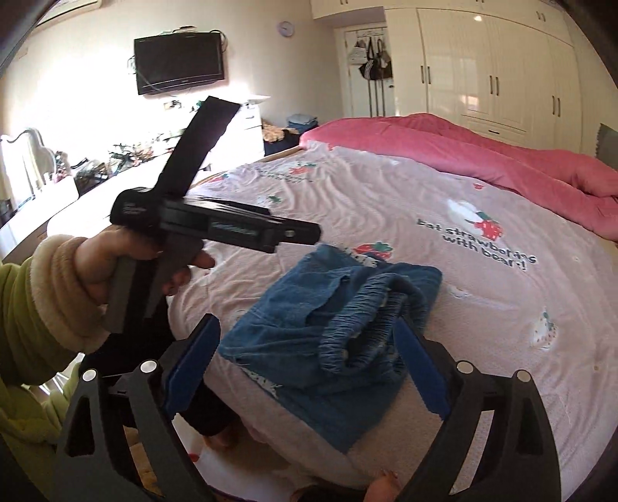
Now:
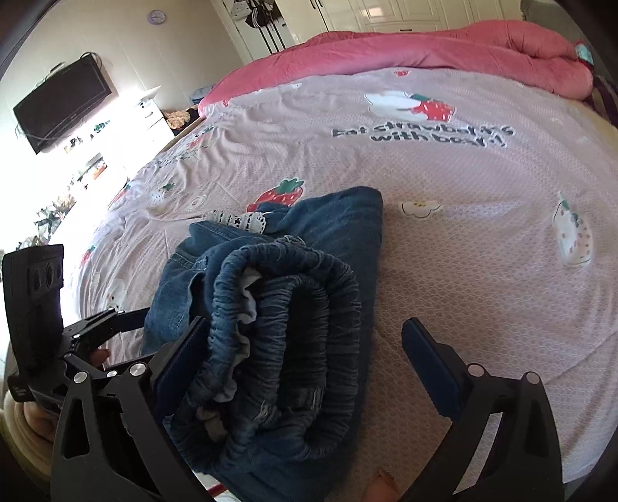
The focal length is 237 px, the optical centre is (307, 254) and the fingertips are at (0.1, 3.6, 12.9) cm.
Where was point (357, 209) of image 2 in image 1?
[430, 278]
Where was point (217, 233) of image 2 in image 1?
[346, 259]
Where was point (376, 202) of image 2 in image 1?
[439, 279]
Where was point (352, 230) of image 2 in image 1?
[426, 288]
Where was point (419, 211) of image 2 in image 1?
[458, 293]
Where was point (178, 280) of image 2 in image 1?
[321, 275]
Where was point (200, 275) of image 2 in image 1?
[345, 277]
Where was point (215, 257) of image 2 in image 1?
[359, 271]
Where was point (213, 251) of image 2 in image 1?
[356, 268]
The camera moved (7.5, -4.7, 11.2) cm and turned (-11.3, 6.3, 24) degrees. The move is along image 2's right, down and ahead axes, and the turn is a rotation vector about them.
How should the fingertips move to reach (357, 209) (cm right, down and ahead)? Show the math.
In image 1: (430, 278)
Lens distortion: too large to triangulate
Estimated depth ~ 14.9 cm
Right of the camera ~ 3.3 cm
Down from the camera ~ -2.9 cm
From the fingertips = (right, down, depth) - fingertips = (3.3, -2.9, 14.9) - (0.1, 3.6, 12.9) = (3.2, -6.5, 2.0) cm
Would the fingertips close on that exact spot? no
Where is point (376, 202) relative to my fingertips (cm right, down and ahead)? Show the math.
In image 1: (439, 279)
Lens distortion: too large to triangulate
Estimated depth ~ 15.5 cm
Right of the camera ~ 4.8 cm
Down from the camera ~ -3.5 cm
From the fingertips = (right, down, depth) - fingertips = (4.8, -3.5, 15.5) - (0.1, 3.6, 12.9) = (4.7, -7.1, 2.6) cm
Would the fingertips close on that exact spot? no
